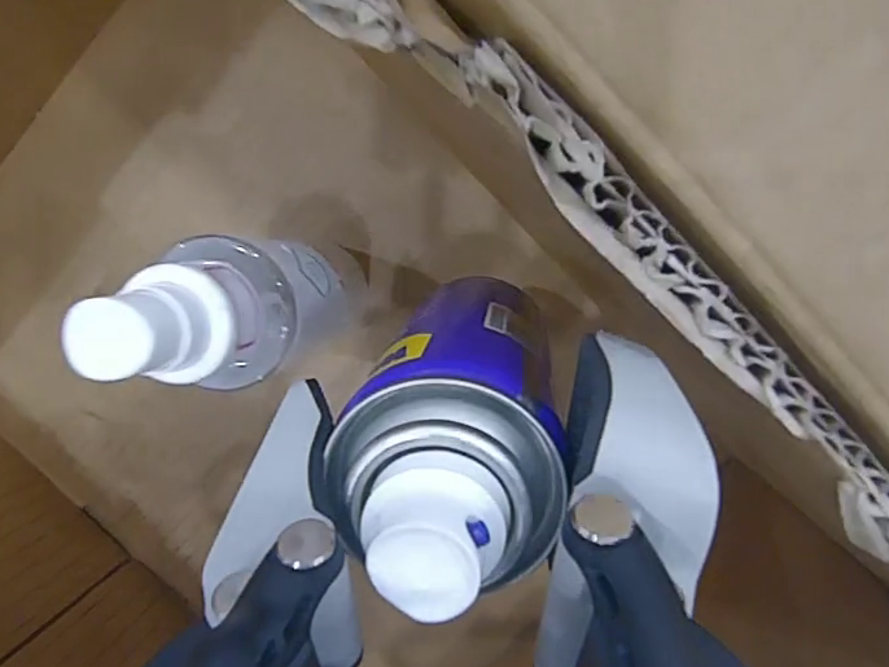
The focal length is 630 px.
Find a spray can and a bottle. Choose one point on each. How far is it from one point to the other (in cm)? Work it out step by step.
Spray can: pixel (447, 450), depth ≈ 9.4 cm
Bottle: pixel (223, 307), depth ≈ 13.5 cm
Gap in the image plane ≈ 5.6 cm
Depth gap = 13.5 - 9.4 = 4.1 cm
Straight-line distance = sqrt(gap in the image plane^2 + depth gap^2) = sqrt(5.6^2 + 4.1^2) = 6.9 cm
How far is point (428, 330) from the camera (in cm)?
12.3
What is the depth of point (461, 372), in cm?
10.0
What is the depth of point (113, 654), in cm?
23.9
